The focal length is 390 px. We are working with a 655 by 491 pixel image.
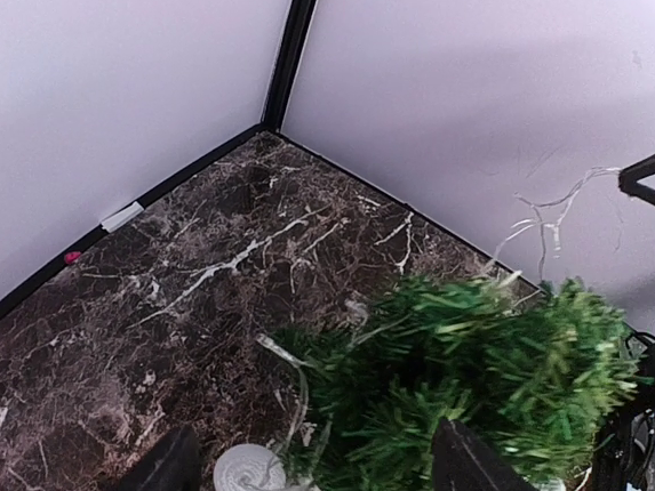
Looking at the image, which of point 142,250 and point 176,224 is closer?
point 142,250

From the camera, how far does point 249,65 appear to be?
22.73 inches

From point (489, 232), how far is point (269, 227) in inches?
15.80

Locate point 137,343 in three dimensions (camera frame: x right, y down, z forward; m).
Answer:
(-0.191, 0.100, 0.356)

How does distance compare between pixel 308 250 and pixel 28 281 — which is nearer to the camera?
pixel 28 281

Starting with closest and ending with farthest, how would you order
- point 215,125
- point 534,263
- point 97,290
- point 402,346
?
point 402,346 < point 97,290 < point 215,125 < point 534,263

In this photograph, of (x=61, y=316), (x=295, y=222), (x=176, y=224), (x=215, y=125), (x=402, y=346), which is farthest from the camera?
(x=215, y=125)

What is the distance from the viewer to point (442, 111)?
0.590 m

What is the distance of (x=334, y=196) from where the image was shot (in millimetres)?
601

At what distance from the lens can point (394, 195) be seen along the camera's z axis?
2.381 ft

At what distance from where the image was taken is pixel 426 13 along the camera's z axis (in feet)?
1.667

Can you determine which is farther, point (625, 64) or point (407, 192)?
point (407, 192)

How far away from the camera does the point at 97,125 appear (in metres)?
0.366

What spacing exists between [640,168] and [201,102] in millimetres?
540

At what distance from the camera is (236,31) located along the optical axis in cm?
49.0

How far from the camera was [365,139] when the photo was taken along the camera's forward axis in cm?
68.7

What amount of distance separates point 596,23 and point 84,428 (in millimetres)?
768

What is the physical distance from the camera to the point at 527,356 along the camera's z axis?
0.427 feet

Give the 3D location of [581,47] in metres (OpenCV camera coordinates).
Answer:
(0.363, -0.276, 0.425)

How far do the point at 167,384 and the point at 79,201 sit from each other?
0.792 ft

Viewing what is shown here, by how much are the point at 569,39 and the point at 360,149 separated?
41.1 cm

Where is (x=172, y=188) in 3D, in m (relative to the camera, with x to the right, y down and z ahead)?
(-0.225, -0.082, 0.535)

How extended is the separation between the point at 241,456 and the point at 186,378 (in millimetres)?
92
